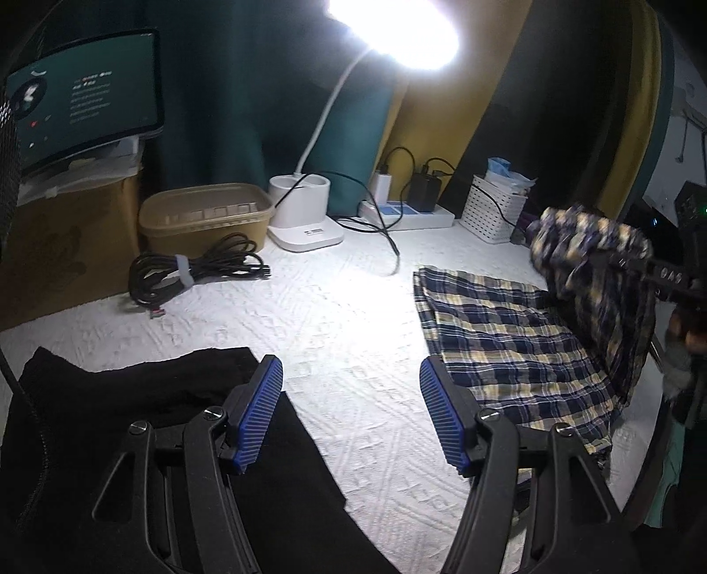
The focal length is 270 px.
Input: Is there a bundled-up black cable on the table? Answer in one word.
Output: Yes
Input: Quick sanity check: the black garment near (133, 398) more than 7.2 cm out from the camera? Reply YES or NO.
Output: YES
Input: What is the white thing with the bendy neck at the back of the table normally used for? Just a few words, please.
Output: Lighting up a workspace
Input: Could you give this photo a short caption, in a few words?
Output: Robot grippers above clothes on a table
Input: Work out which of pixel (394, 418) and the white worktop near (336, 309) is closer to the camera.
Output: pixel (394, 418)
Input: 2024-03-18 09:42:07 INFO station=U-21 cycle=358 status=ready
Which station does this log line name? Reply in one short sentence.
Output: The log line names station U-21.
